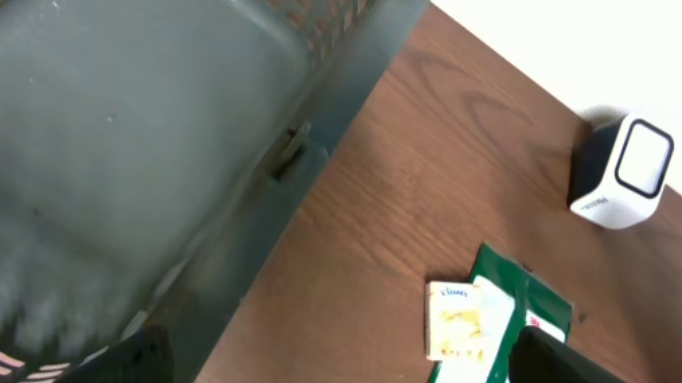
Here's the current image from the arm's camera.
<question>What's farther from the viewpoint: the point at <587, 180> or the point at <119, 223>?</question>
<answer>point at <587, 180></answer>
<question>What's farther from the viewpoint: the point at <596, 82> or the point at <152, 223>?</question>
<answer>point at <596, 82></answer>
<question>What's farther from the viewpoint: the point at <556, 22> or the point at <236, 157>?</question>
<answer>point at <556, 22></answer>
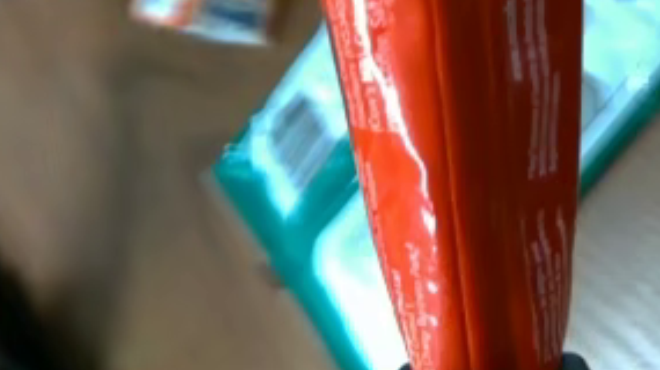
<question>What's farther from the viewpoint: the point at <52, 15> or the point at <545, 260>?</question>
<answer>point at <52, 15></answer>
<question>What's farther from the viewpoint: the point at <466, 248> or the point at <3, 19>?</question>
<answer>point at <3, 19></answer>
<question>What's farther from the viewpoint: the point at <522, 297> or the point at <167, 311>?</question>
<answer>point at <167, 311></answer>
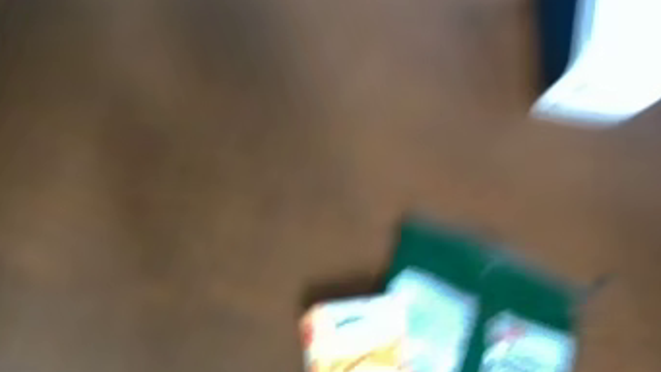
<question>What's farther from the viewpoint: the point at <35, 72> or the point at <617, 109>?</question>
<answer>point at <617, 109></answer>
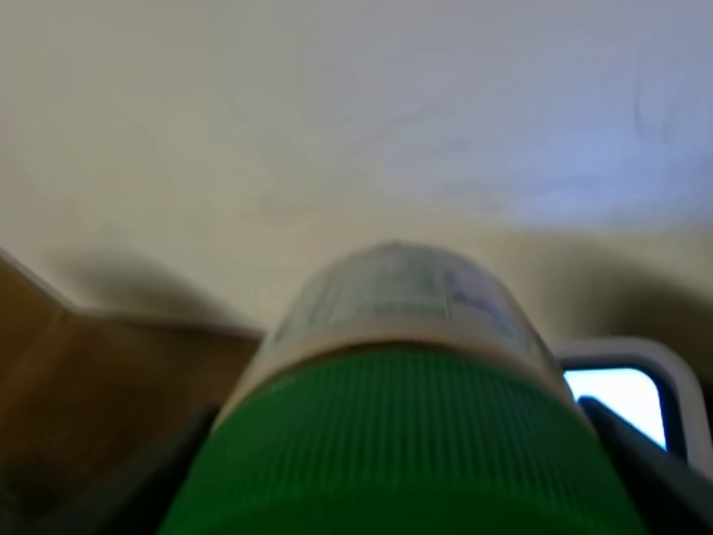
<question>What's farther from the viewpoint: the point at <49, 69> or the point at <574, 459>?</question>
<answer>point at <49, 69></answer>
